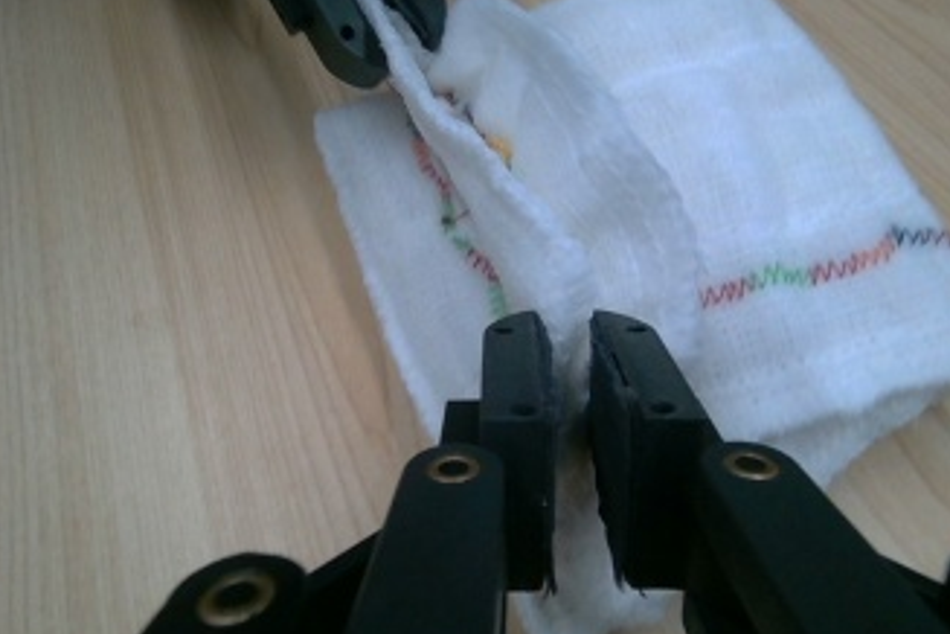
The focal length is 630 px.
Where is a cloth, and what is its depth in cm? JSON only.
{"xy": [628, 158], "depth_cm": 11.9}
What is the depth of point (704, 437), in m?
0.074
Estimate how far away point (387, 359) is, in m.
0.149
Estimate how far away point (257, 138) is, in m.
0.184
